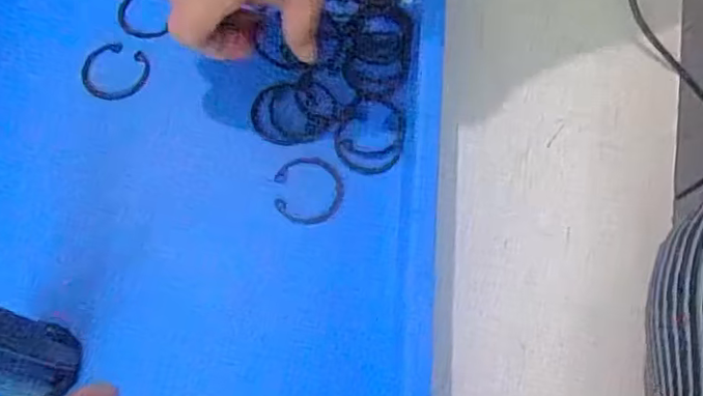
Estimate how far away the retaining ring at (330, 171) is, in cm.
32.2
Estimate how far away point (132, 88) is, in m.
0.344
